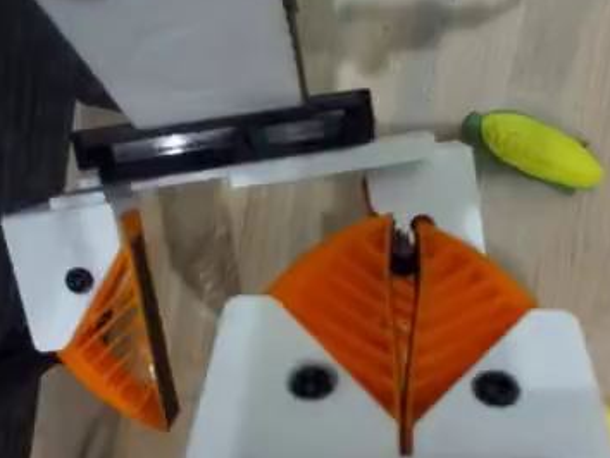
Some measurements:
> How much jaw opening does the toy corn require (m)? No need to be exact. Reply in plain English.
Around 0.03 m across.
> What is the length of the toy corn at its widest or tallest, whichever is longer (m)? No need to be exact. Reply in plain English.
Roughly 0.09 m at its longest.
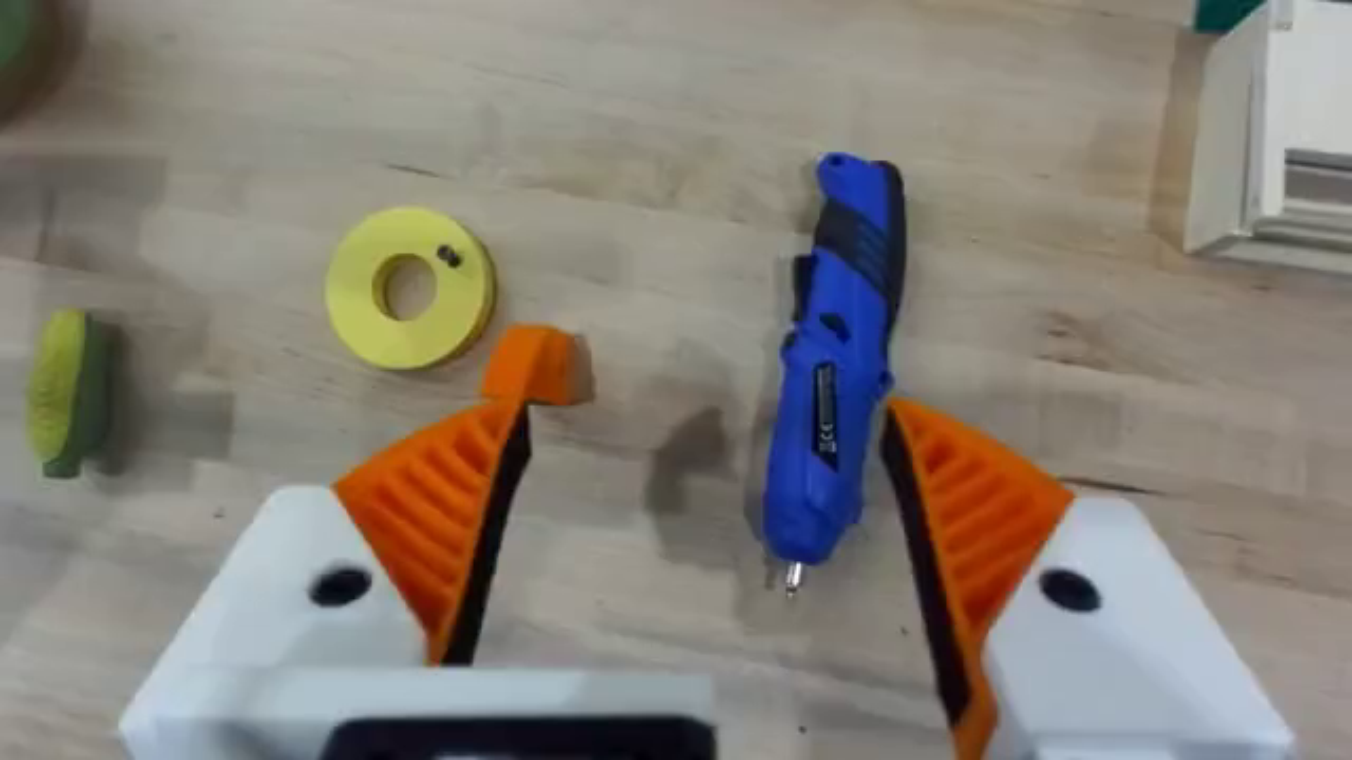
> How much jaw opening does the screwdriver require (m)? No need to be exact. Reply in plain English.
Around 0.05 m across.
> What is the length of the screwdriver at its widest or tallest, whichever is longer (m)? No need to be exact. Reply in plain English.
Roughly 0.20 m at its longest.
